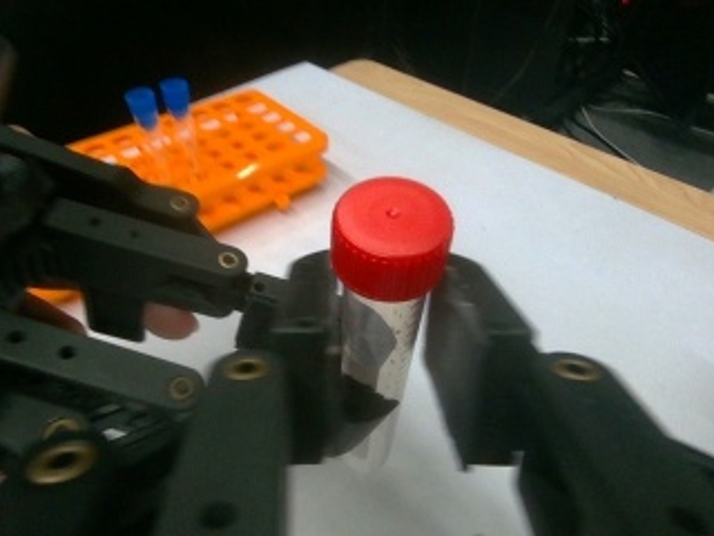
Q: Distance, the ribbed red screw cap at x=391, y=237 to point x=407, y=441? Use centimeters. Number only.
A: 20.4
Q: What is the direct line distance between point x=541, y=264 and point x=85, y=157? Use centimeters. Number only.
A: 29.8
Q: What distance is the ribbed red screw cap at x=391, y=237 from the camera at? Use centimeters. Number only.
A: 7.1
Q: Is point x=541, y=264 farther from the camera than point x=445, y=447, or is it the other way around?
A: point x=541, y=264
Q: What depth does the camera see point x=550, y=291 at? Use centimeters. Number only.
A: 32.6
